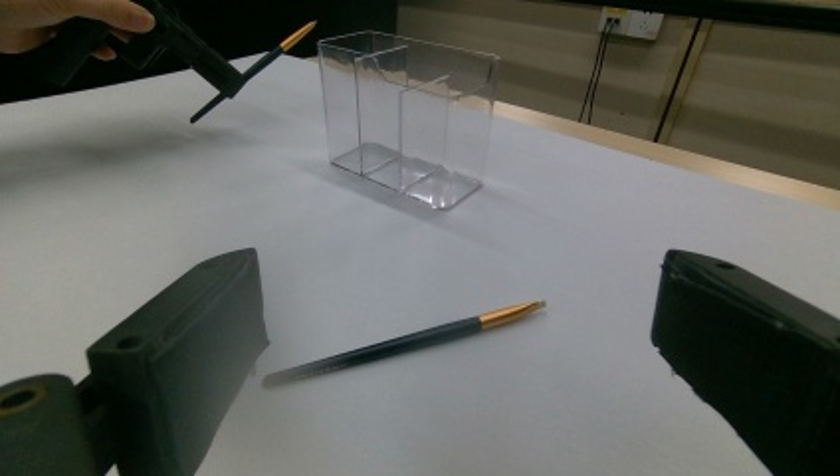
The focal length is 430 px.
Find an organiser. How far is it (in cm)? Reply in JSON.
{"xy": [409, 88], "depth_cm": 28.3}
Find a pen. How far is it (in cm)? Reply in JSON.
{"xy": [468, 326], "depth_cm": 22.1}
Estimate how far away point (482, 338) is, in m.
0.221
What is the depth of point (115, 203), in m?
0.318
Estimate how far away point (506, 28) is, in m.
1.510
